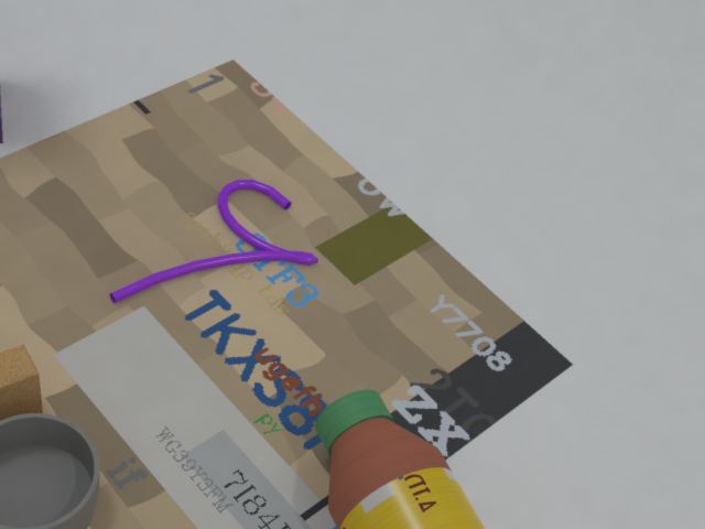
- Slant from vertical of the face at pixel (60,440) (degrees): 4°
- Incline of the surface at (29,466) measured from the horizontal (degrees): 0°
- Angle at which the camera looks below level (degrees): 48°
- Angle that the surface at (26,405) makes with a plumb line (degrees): 0°
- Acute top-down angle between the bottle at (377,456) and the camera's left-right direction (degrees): 64°
